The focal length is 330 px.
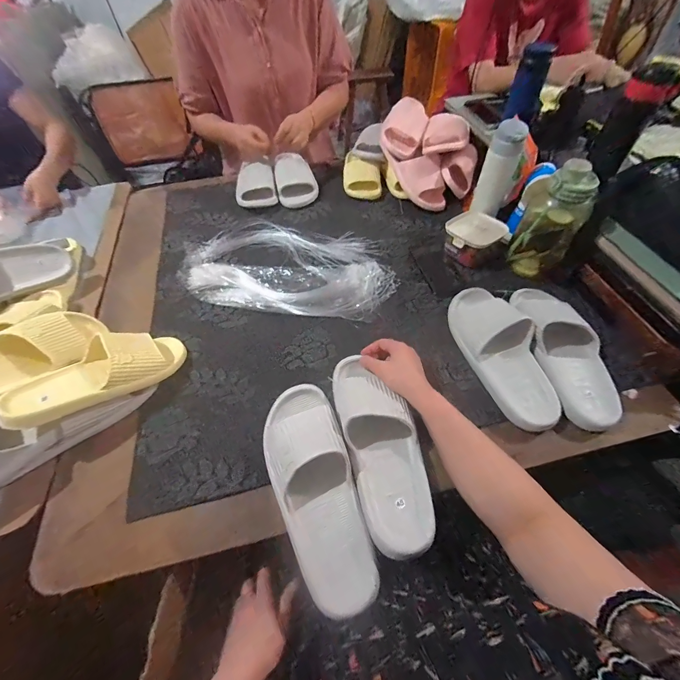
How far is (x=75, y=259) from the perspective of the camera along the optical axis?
2.499 ft

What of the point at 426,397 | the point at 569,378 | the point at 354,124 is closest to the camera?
the point at 426,397

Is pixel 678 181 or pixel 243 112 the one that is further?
pixel 243 112

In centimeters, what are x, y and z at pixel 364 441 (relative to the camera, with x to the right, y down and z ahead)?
(3.4, 14.1, 45.2)

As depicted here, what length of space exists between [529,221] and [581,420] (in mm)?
386

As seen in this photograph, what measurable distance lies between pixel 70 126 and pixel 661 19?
3.13m

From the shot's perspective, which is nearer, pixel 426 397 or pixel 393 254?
pixel 426 397

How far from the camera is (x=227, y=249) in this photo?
77.0 cm

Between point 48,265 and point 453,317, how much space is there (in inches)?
32.79

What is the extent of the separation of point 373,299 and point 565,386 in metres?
0.36

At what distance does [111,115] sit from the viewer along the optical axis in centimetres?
191.6

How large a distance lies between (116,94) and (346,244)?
6.770 ft

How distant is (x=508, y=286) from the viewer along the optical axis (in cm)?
71.8

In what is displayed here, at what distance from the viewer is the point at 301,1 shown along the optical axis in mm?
847

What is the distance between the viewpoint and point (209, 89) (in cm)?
90.5

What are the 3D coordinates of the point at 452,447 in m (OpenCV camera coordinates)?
(0.154, 0.147, 0.445)

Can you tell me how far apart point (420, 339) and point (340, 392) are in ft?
0.63

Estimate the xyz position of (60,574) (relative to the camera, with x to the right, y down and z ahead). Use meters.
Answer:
(-0.353, 0.297, 0.412)

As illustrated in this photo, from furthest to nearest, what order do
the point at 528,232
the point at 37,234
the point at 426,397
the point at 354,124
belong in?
the point at 354,124
the point at 37,234
the point at 528,232
the point at 426,397

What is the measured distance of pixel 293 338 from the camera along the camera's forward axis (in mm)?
621

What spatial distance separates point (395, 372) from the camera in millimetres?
501

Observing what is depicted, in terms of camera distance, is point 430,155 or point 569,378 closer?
point 569,378

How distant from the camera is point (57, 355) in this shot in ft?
1.75
